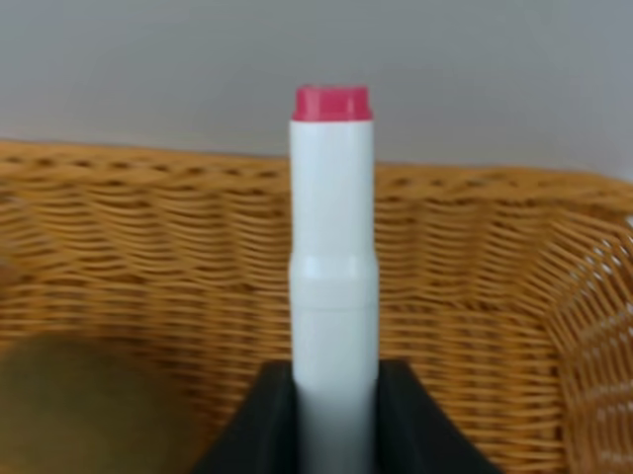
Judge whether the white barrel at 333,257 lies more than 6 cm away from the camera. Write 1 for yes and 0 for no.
1
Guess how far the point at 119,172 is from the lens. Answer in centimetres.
Roughly 22.3 cm.
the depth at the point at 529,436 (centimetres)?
Somewhere near 25.5 cm.
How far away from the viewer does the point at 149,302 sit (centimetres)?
It's about 27.3 cm away.
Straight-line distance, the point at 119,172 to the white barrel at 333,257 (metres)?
My estimate is 0.152 m.
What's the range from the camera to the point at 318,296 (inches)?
The point at 318,296 sits about 3.8 in away.
